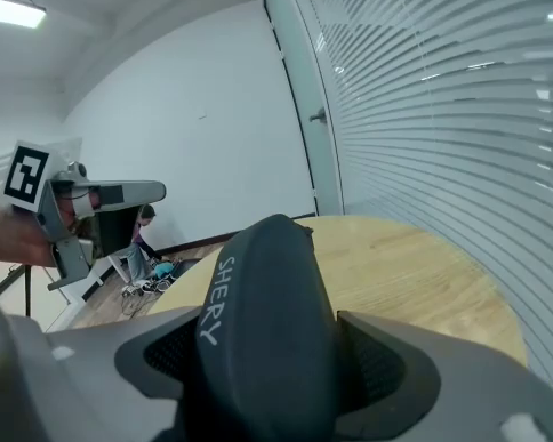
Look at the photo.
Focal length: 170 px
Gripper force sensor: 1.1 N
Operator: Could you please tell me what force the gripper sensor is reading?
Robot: The gripper force sensor is reading 1.1 N.
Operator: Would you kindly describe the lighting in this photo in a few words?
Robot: Bright, cool indoor lighting
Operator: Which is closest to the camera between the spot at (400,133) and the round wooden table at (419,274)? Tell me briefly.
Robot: The nearer one is the round wooden table at (419,274).
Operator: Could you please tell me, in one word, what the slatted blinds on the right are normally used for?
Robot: Shading
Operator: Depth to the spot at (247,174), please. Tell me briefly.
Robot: Approximately 1.74 meters.
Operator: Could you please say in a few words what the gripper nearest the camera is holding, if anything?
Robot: Nothing that can be seen
